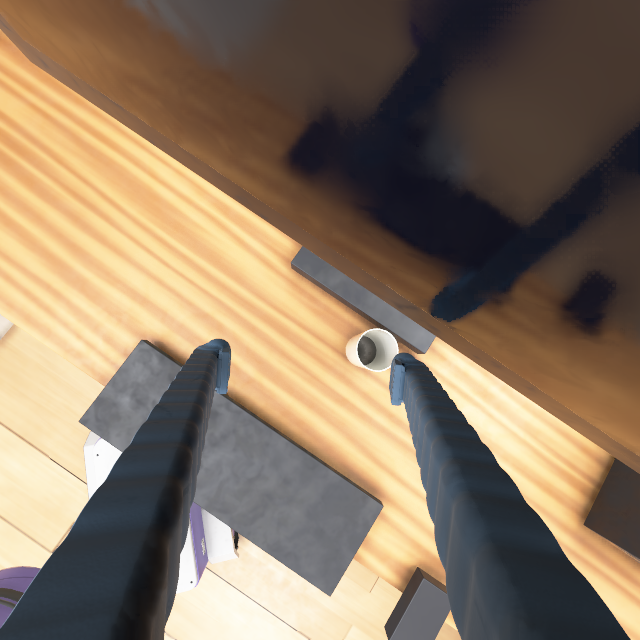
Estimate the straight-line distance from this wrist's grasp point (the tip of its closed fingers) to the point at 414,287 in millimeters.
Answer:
139

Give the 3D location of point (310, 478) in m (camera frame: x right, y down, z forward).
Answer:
(-0.018, 0.292, 0.540)

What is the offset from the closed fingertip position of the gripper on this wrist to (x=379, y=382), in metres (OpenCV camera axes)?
(0.131, 0.078, 0.301)

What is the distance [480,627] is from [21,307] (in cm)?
80.8

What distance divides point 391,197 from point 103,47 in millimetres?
199

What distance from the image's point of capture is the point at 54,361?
4.200 ft

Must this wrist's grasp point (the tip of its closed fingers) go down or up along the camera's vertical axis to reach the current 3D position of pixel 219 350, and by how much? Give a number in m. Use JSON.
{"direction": "up", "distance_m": 0.022}

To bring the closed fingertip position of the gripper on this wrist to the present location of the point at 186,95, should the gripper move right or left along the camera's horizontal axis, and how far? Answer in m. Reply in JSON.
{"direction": "left", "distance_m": 0.067}

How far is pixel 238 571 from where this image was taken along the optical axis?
1.23m

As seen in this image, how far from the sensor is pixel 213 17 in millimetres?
109

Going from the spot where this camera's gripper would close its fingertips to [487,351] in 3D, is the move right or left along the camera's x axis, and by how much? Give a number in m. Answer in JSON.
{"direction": "right", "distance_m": 0.142}

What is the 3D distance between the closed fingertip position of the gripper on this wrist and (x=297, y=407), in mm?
313

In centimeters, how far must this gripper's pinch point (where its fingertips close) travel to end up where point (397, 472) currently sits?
41.3

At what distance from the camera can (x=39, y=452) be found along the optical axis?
1.24 m

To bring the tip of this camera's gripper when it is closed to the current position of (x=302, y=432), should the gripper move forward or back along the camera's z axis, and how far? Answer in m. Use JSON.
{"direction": "forward", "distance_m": 0.280}

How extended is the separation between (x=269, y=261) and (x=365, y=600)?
1.49 metres

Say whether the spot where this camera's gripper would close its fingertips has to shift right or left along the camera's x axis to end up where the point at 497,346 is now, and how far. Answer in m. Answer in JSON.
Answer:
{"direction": "right", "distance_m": 0.138}

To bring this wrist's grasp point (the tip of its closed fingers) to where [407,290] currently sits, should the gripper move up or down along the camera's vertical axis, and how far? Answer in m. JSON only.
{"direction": "up", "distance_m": 0.072}

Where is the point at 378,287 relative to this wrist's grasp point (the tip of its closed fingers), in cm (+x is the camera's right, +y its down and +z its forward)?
(6.5, -8.2, -1.5)

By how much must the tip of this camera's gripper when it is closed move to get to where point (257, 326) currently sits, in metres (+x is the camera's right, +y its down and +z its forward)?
(-0.119, -0.037, 0.298)
